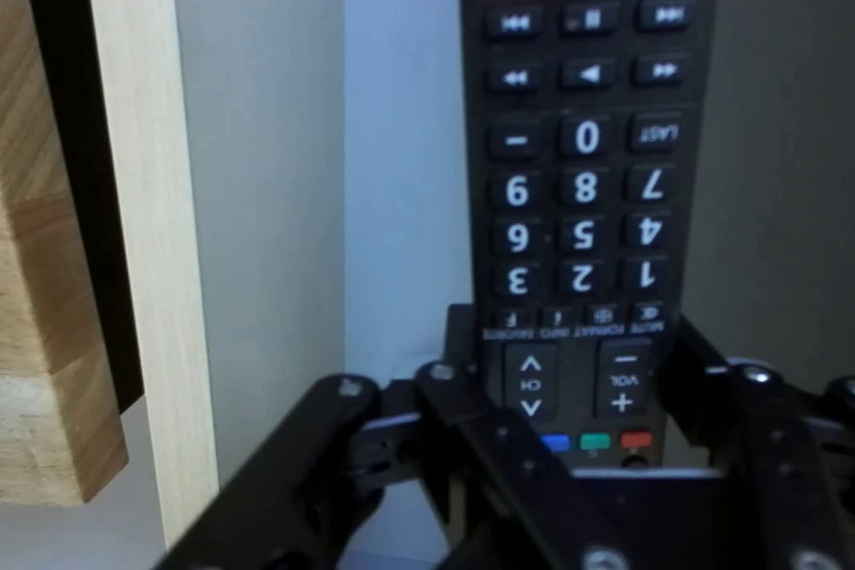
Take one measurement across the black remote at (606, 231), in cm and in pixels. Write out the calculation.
True size ~ 4.6 cm
Endpoints: (471, 231), (687, 231)
Apparent size = 687 - 471 = 216 px
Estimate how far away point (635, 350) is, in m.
0.14
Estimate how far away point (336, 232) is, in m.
0.37
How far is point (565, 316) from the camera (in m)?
0.13
